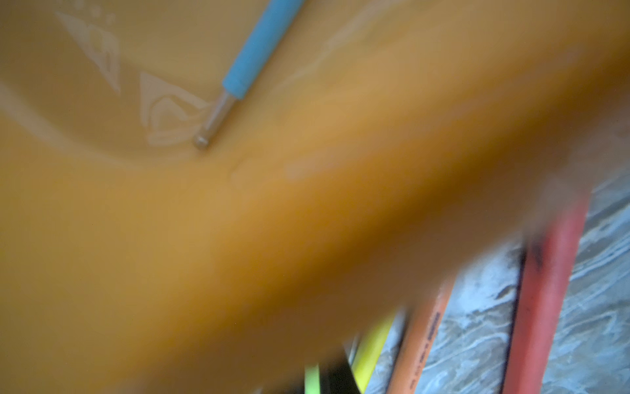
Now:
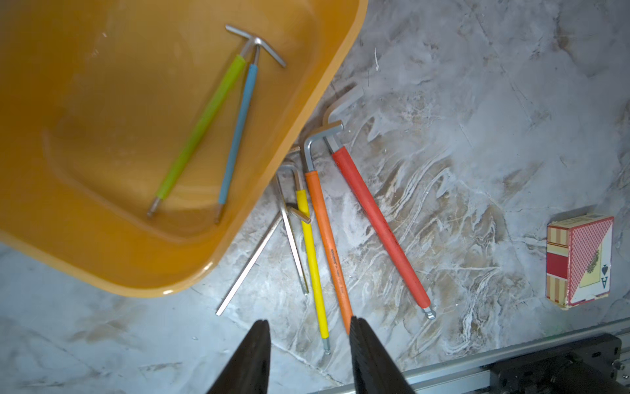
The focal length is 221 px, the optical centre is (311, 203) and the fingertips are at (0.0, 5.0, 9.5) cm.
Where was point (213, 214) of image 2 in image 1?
[202, 119]
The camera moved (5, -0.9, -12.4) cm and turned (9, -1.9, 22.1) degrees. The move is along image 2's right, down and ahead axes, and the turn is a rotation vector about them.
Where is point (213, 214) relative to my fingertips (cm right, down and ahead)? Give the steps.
Match in image 1: (202, 119)
Lens distortion: small
Without the rotation = (202, 119) rotated by (-9, 1.9, -22.1) degrees = (198, 200)
Shift in x = 198 − 213 = -15 px
Pixels from centre = 198 − 311 = -113 px
Depth = (focal length × move right − pixels from centre × move ahead) / shift = (221 × 5 − (-113) × (-12.4)) / (-15) = (1105 − 1401.2) / (-15) = -296.2 / (-15) = 19.7 cm
Right of the camera = (x − centre x) × depth / focal length = (213 − 311) × 19.7 / 221 = -8.7 cm
Down from the camera = (y − centre y) × depth / focal length = (214 − 203) × 19.7 / 221 = 1.0 cm
Offset = (right, down, depth) − fingertips = (-8.7, 1.0, 19.7) − (0.0, 5.0, 9.5) = (-8.7, -4.0, 10.2) cm
Between the fingers? no
